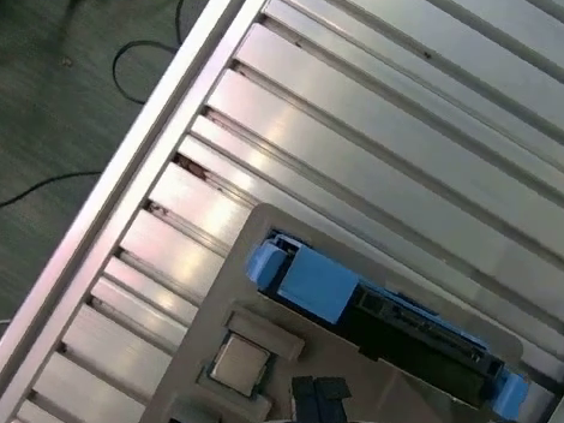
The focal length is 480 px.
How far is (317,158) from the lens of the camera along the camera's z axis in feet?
1.144

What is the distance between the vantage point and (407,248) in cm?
34.5

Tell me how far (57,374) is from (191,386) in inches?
3.97

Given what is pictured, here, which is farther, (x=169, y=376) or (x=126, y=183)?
(x=126, y=183)

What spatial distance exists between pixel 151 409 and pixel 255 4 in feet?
0.984

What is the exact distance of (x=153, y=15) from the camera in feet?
3.941

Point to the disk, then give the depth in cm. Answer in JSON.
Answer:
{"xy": [372, 309], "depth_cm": 18.8}

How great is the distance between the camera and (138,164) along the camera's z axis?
0.354 m

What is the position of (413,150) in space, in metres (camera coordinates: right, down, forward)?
(0.096, -0.044, 0.349)

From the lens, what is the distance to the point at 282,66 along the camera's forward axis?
352mm

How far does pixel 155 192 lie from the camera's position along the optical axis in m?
0.346

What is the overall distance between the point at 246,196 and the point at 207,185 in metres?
0.030

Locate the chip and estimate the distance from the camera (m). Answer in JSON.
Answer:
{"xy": [241, 365], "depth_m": 0.323}

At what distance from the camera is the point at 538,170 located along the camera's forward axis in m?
0.348

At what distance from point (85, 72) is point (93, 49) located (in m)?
0.060

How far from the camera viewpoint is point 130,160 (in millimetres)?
346

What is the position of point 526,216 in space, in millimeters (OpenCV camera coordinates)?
(179, 4, 346)
